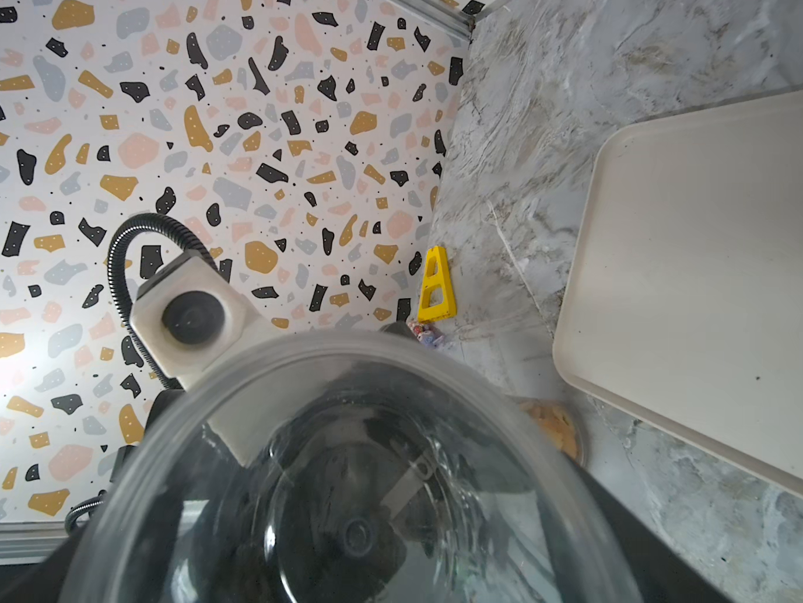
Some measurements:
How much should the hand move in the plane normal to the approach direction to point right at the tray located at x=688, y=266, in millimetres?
Right: 292 mm / down: 81 mm.

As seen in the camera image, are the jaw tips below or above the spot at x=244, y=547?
Above.

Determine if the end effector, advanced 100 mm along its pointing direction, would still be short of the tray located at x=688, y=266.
Yep.

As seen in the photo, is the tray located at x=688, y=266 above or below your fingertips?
Above.

